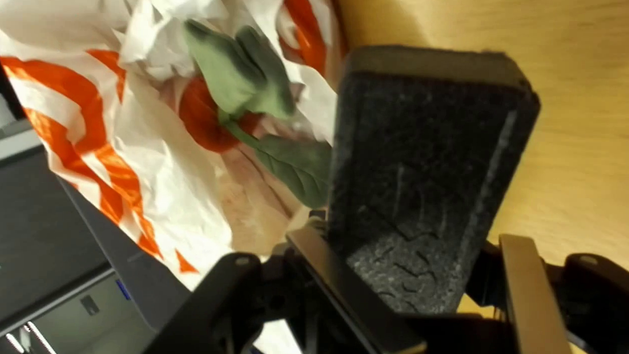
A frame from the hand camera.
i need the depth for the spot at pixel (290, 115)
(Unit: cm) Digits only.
26.5
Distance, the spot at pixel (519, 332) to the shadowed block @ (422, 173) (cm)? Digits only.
4.5
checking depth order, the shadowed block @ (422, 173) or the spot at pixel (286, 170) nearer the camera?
shadowed block @ (422, 173)
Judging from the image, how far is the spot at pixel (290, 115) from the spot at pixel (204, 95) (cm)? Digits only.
8.7
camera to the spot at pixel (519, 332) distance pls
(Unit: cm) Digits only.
7.8
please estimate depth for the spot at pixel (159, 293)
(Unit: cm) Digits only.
78.7
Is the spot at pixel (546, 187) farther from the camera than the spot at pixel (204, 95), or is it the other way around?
spot at pixel (204, 95)
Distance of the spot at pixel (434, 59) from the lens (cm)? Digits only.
10.1
